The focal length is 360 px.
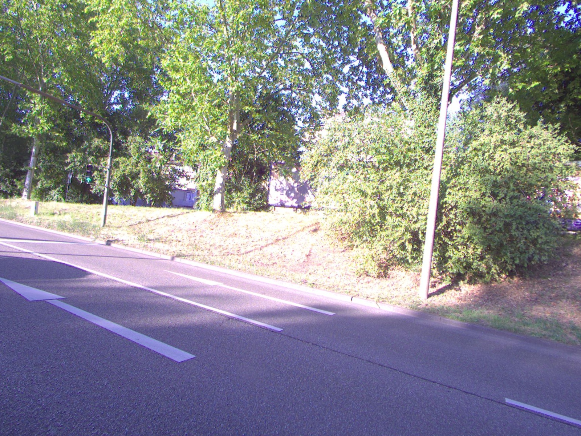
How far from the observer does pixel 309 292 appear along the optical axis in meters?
9.29

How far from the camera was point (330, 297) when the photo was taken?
29.5 feet

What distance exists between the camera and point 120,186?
29.3 meters

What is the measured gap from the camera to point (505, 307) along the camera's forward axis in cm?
917

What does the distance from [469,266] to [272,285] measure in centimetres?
593

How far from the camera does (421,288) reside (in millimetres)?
10063

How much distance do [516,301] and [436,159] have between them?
13.8ft

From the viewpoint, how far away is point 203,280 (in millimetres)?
8835

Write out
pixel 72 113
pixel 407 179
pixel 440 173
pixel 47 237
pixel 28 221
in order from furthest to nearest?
1. pixel 72 113
2. pixel 28 221
3. pixel 47 237
4. pixel 407 179
5. pixel 440 173

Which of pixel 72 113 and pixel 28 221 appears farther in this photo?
pixel 72 113

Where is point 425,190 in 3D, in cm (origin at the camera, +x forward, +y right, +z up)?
(1007, 375, 73)

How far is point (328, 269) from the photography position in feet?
39.9

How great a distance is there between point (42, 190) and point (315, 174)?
123 feet

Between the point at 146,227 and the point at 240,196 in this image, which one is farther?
the point at 240,196

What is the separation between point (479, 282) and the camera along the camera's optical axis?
34.8 feet

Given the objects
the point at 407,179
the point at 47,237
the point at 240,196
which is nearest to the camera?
the point at 407,179

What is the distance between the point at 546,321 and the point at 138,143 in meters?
31.3

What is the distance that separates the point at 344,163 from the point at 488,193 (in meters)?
4.59

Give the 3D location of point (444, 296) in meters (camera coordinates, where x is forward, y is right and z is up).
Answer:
(9.78, 4.18, -2.06)

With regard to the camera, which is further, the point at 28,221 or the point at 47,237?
the point at 28,221

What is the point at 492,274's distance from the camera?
10285 mm

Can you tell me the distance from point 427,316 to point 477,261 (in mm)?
3078

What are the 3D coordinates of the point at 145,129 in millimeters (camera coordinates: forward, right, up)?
(31086, -12629, 7382)
